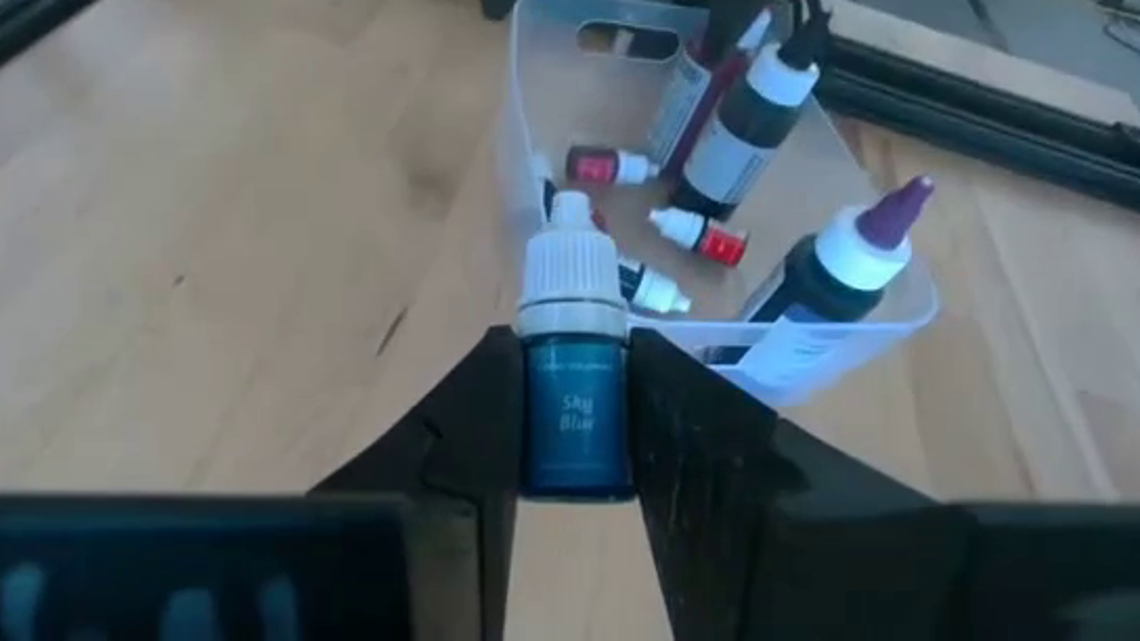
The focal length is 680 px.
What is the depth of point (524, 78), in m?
0.390
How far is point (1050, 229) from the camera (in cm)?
43.5
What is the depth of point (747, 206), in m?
0.385
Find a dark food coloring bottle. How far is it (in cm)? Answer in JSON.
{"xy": [573, 306], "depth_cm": 9.9}
